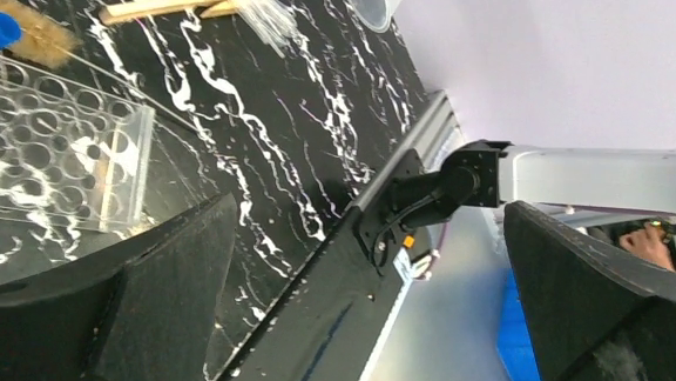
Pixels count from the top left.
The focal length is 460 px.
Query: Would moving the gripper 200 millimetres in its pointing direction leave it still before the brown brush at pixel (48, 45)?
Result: no
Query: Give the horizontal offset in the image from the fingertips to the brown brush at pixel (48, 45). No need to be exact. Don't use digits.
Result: left one hundred eighty-eight millimetres
